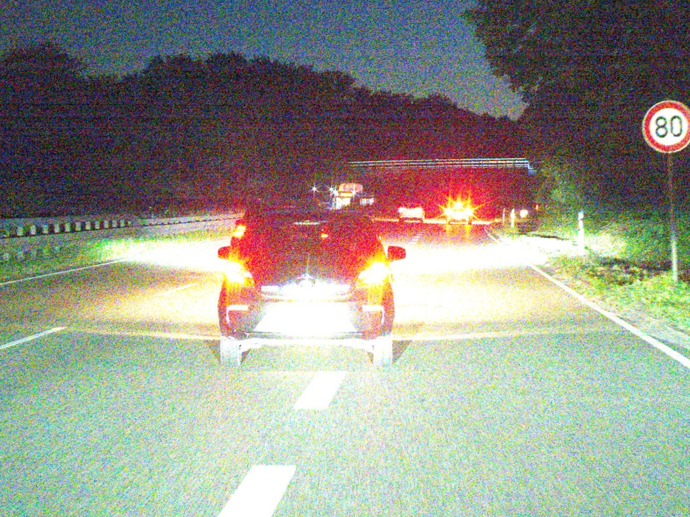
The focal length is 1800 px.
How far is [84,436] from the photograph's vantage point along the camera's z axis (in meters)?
11.8

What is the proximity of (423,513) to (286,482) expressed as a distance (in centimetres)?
118

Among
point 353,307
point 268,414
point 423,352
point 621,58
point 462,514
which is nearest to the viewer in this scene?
point 462,514

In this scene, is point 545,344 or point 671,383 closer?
point 671,383

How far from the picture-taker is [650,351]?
18.9 m

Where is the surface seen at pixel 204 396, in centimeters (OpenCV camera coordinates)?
(-112, 110, 1443)

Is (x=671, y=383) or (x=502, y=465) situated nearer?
(x=502, y=465)

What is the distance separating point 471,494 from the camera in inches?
380

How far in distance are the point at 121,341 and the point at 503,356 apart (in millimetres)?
4522

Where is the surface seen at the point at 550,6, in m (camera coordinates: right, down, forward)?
(5.12, -6.24, 44.46)

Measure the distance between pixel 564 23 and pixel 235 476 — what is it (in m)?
35.8

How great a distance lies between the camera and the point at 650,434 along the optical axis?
12121mm

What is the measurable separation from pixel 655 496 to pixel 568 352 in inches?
369

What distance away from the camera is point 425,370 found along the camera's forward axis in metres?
16.8

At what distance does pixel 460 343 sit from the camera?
65.8ft

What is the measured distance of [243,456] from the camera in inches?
433

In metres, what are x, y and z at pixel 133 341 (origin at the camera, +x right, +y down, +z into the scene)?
(-2.37, 0.93, 20.23)

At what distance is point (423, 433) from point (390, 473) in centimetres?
183

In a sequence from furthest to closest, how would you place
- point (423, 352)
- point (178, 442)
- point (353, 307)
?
point (423, 352), point (353, 307), point (178, 442)

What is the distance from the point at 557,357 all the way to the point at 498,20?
3045 cm

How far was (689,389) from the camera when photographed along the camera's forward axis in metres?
15.0

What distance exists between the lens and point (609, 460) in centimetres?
1080

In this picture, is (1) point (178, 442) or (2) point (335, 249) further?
(2) point (335, 249)
